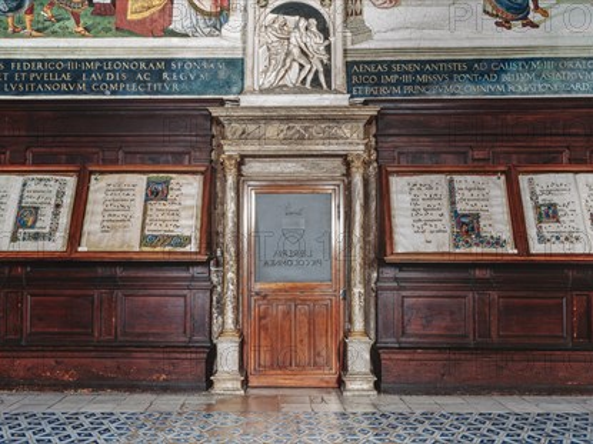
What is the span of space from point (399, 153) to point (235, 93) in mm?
1758

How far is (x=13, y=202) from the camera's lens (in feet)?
18.4

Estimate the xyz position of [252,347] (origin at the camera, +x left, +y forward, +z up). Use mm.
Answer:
(433, 5689, -1232)

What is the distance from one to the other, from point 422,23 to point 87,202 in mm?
3771

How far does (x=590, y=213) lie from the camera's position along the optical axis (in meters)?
5.45

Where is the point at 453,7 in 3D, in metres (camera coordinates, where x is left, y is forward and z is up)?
(-1.60, 5.87, 2.17)

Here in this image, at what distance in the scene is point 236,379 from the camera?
5.44m

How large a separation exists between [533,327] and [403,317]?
1.22m

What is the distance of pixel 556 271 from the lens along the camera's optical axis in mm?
5476

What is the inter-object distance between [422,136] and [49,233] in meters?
3.73

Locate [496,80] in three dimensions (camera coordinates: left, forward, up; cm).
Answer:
(-200, 579, 142)

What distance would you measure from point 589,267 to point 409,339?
1.82m

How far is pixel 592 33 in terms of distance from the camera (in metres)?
5.78

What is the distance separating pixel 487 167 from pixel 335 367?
245 cm

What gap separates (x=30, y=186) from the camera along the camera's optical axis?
568cm

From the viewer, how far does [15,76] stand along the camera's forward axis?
588 centimetres

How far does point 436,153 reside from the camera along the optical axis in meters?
5.79

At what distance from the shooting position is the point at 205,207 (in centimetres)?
558
